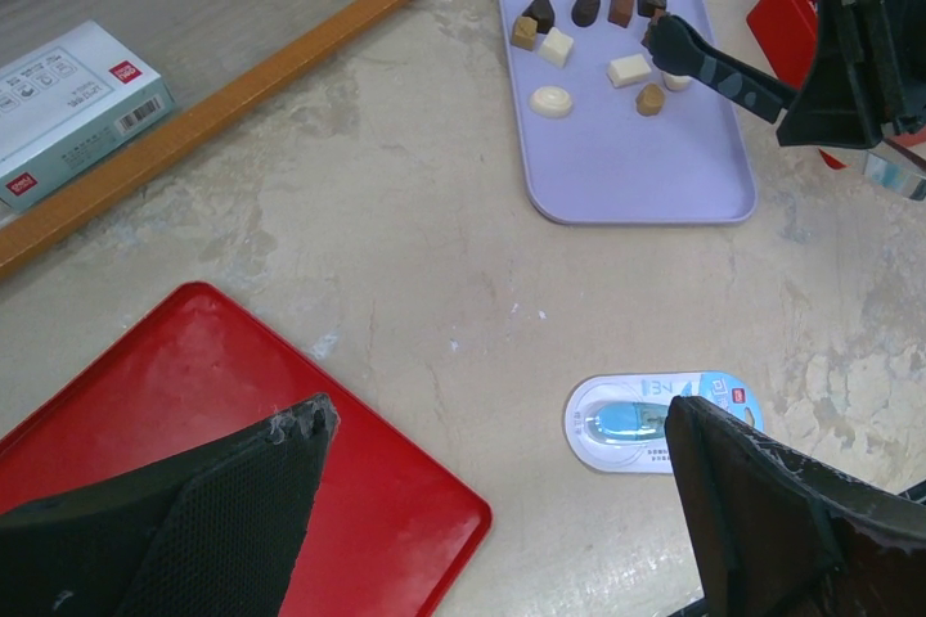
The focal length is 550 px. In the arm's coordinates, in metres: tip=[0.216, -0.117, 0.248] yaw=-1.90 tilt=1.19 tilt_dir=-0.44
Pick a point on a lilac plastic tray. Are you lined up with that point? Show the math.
Lilac plastic tray: at (625, 167)
Where the gripper would land if lowered straight down: (429, 469)
Offset right in the image ≈ 0.151 m
Offset up in the image ≈ 0.256 m
Image right, in the arm's axes = (cos(yaw), sin(yaw)) = (cos(-1.90), sin(-1.90)) = (-0.323, -0.946)
Image up, in the arm's axes = (-sin(yaw), cos(yaw)) = (0.946, -0.323)
Move = offset right × image right + offset up × image up = 0.151 × (-0.323, -0.946) + 0.256 × (0.946, -0.323) = (0.193, -0.226) m
New position = tip + move = (0.216, -0.117) + (0.193, -0.226) = (0.409, -0.343) m
Distance to move = √(0.193² + (-0.226)²) = 0.297 m
Lined up (within 0.02 m)? 0.297 ≥ 0.02, so no
